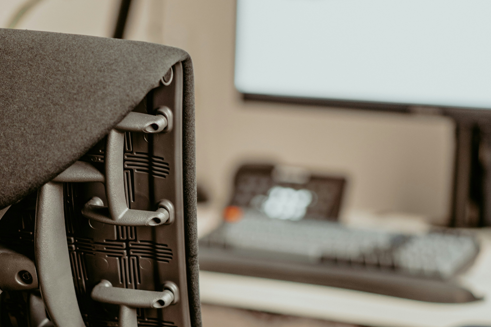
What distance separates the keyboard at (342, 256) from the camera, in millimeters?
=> 1618 mm.
